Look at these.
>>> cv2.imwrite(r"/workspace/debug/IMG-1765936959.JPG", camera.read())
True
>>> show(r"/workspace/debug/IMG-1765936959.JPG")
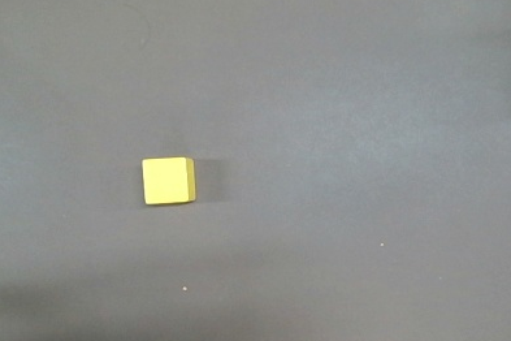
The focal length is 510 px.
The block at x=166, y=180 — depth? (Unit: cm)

55.8

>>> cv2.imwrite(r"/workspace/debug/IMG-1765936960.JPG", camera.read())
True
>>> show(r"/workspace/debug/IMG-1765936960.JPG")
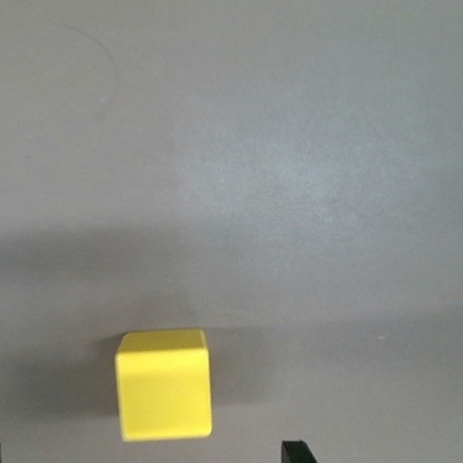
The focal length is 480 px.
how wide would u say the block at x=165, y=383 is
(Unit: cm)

5.0

